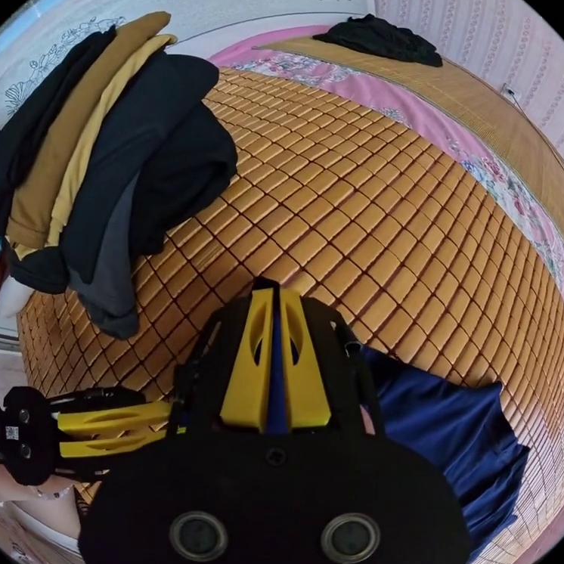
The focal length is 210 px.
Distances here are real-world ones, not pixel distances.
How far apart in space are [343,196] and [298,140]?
0.428ft

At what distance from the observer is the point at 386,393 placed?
164 millimetres

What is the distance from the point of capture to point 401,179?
25.6cm

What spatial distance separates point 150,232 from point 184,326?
4.30 inches

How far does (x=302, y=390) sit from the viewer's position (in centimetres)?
6.5

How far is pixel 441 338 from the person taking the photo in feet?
0.625

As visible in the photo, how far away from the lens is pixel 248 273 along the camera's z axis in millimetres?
225

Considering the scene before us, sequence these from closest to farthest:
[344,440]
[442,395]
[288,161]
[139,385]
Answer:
[344,440] < [442,395] < [139,385] < [288,161]

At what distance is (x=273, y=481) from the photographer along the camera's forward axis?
0.119 ft

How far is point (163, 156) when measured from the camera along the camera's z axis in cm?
17.8

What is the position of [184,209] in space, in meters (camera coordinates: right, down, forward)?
(-0.103, -0.078, 0.203)

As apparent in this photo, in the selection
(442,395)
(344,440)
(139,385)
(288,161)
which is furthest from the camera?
(288,161)

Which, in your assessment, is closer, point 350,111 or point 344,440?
point 344,440

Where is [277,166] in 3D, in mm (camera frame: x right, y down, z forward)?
(-6, -160, 271)

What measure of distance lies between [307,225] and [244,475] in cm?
23.2

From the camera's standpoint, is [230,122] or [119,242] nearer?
[119,242]

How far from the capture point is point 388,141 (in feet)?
0.918

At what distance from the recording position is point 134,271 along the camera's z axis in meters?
0.241

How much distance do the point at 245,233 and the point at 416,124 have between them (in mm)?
402

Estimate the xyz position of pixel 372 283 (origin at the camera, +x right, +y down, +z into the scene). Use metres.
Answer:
(0.095, 0.001, 0.212)

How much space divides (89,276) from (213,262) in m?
0.148

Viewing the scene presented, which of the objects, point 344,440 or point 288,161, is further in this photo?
point 288,161

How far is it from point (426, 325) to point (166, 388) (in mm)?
294
